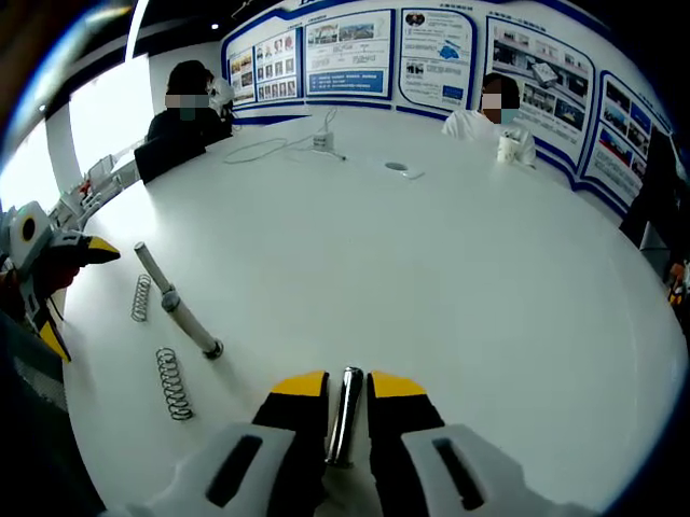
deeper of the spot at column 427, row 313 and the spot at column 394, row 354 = The spot at column 427, row 313
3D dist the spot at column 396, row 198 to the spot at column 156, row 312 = 29.8cm
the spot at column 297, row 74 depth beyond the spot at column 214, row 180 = 172.3cm
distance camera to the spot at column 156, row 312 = 14.5cm
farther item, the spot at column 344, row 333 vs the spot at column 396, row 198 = The spot at column 396, row 198
